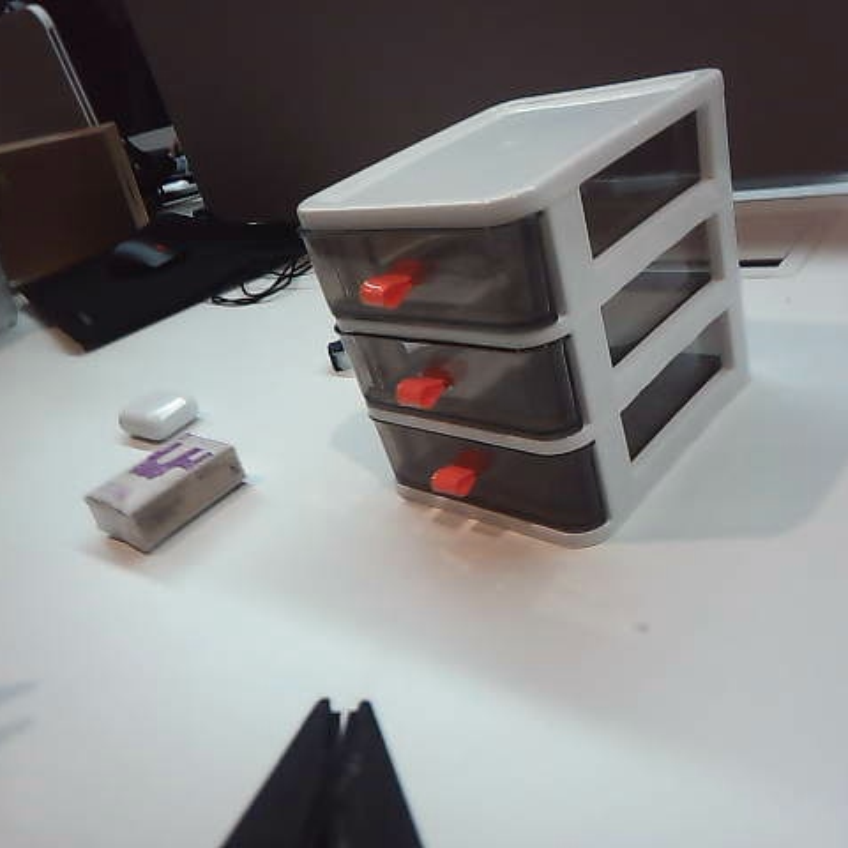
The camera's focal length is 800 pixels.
**How far ahead of your fingertips is the pack located at x=166, y=490, counting only the way the gripper faces (mm)? Digits only.**
289

**left or right of the jaws: the pack located at x=166, y=490**
left

**Is the drawer located at x=536, y=301 within a radius of 330 mm around the gripper fingertips? (Y/N)**
Y

